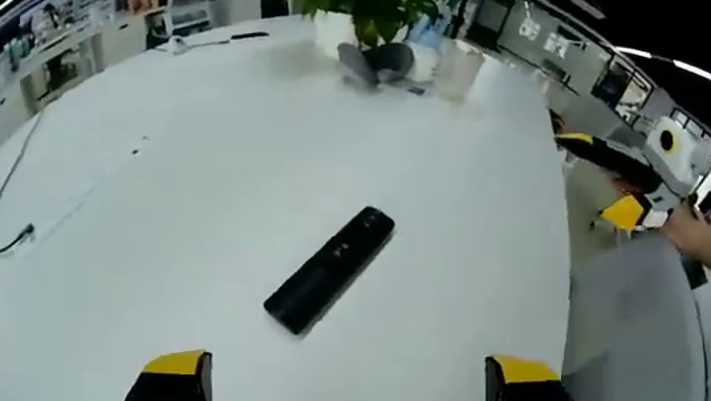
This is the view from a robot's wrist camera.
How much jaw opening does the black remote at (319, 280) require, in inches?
1.5 in.

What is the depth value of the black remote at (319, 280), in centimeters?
23.1 cm.

